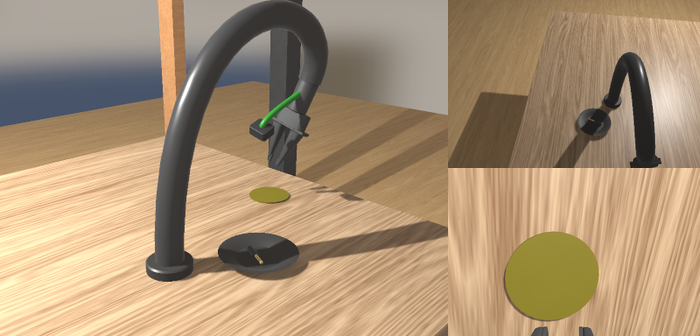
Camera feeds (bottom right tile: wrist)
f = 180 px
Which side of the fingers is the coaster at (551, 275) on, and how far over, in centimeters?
left: 2.0 cm
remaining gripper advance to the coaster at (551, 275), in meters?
0.083 m
